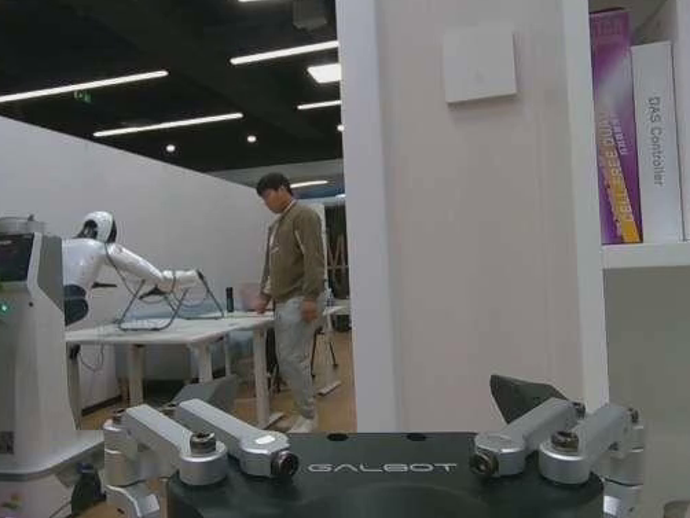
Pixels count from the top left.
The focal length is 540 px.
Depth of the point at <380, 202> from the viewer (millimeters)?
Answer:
708 mm
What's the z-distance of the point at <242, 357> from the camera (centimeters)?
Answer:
461.1 cm
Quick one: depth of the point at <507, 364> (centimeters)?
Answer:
68.1 cm
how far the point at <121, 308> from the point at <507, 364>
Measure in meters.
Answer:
3.818 m
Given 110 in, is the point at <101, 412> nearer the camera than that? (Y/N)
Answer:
N
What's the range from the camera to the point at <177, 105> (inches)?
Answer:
275.8 in
